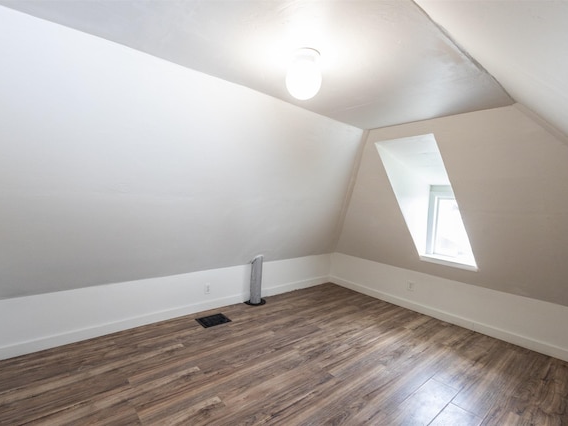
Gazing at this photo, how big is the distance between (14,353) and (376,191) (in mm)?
3697

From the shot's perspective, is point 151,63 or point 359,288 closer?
point 151,63

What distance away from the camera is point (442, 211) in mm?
3747

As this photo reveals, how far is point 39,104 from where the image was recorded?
60.5 inches

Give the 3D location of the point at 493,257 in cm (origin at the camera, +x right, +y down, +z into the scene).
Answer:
(208, 44, 291)

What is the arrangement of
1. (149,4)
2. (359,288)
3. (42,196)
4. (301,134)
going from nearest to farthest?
(149,4)
(42,196)
(301,134)
(359,288)

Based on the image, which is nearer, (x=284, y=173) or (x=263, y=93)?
(x=263, y=93)

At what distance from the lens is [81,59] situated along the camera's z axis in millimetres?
1504

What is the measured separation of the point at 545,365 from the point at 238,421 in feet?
9.16

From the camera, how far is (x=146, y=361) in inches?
92.9

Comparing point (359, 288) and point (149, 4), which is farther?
point (359, 288)

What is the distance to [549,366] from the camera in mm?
2644

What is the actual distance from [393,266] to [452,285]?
2.46ft

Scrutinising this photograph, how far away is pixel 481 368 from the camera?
8.36 feet

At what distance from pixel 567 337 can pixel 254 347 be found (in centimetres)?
294

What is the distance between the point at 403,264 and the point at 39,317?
12.9 ft

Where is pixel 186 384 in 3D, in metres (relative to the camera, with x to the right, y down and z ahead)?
(-0.71, 1.24, 2.10)

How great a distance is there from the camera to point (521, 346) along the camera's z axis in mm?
2976

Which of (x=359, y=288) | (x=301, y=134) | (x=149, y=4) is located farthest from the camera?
(x=359, y=288)

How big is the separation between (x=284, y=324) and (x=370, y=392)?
1227 mm

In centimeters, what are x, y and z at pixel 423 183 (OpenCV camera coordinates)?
(174, -37, 364)

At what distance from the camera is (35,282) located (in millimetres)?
2320

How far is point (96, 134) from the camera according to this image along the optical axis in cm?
178
